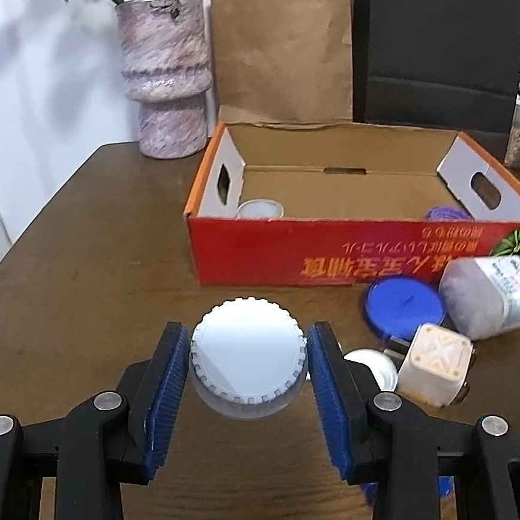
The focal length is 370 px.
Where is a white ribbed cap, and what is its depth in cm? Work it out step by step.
Pixel: (247, 346)
Opposite edges: (191, 358), (305, 358)
Apparent span = 305 − 191 = 114 px
Physical span ≈ 3.4 cm
Depth = focal length × physical span ÷ apparent span = 370 × 3.4 ÷ 114 = 11.0 cm
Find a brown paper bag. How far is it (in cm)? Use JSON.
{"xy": [280, 31], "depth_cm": 46.5}
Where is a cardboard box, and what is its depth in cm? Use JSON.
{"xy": [357, 191], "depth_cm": 43.6}
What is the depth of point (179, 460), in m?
0.186
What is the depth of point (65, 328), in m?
0.271
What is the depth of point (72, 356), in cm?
24.8
